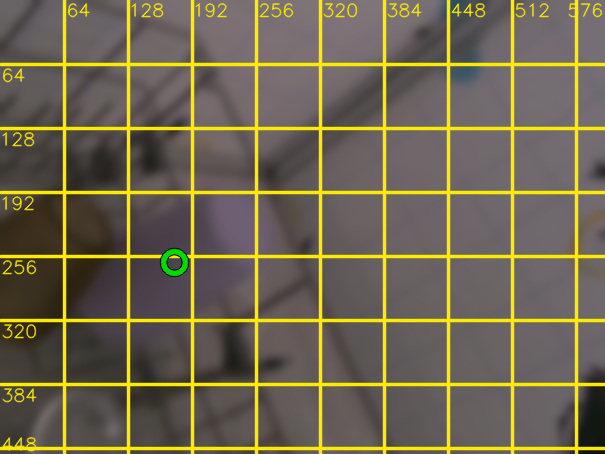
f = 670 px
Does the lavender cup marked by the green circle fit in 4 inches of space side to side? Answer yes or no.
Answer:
yes
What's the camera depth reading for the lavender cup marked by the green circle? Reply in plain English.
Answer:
Approximately 16.9 inches.
